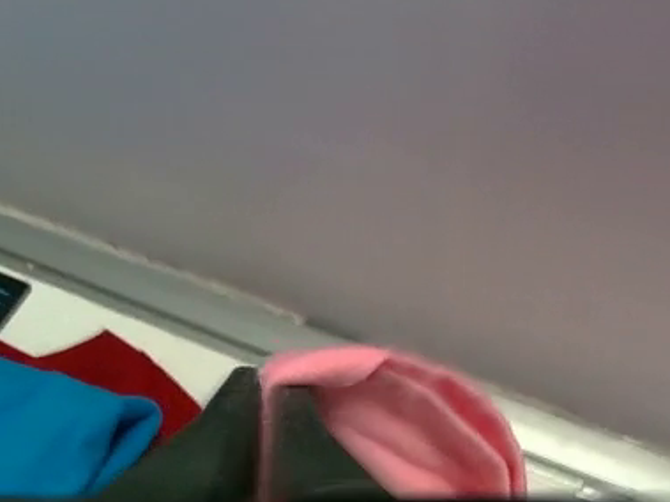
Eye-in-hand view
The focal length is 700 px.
the red t-shirt seen at (122, 368) distance from viewpoint (cm) = 31.5
the red t-shirt seen at (122, 368) side relative to gripper (left/right) = left
